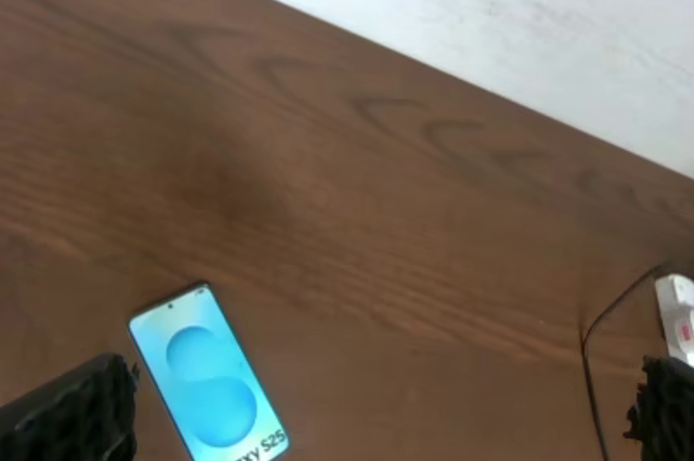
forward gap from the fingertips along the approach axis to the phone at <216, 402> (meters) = 0.238
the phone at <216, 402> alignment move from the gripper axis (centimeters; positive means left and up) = (+12.7, -25.9)
